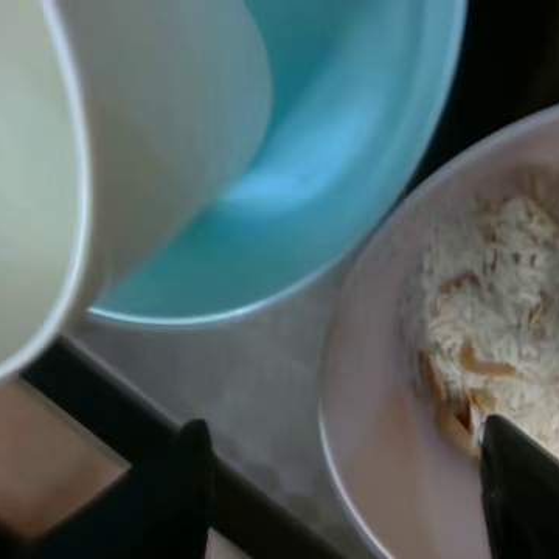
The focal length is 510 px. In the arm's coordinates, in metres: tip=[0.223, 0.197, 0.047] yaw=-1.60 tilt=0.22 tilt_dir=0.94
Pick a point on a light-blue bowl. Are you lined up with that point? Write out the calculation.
Light-blue bowl: at (364, 53)
Spot straight below the gripper: (373, 338)
Error right in the image: about -0.003 m
Error up in the image: about 0.077 m
Image right, in the arm's axes = (cos(yaw), sin(yaw)) = (cos(-1.60), sin(-1.60)) = (-0.029, -1.000)
Image up, in the arm's axes = (-sin(yaw), cos(yaw)) = (1.000, -0.029)
Move = error right * image right + error up * image up = -0.003 * (-0.029, -1.000) + 0.077 * (1.000, -0.029) = (0.077, 0.001) m
New position = tip + move = (0.223, 0.197) + (0.077, 0.001) = (0.300, 0.198) m
Length of the move = sqrt(0.077^2 + 0.001^2) = 0.077 m
Lined up (within 0.02 m)? 0.077 >= 0.02, so no
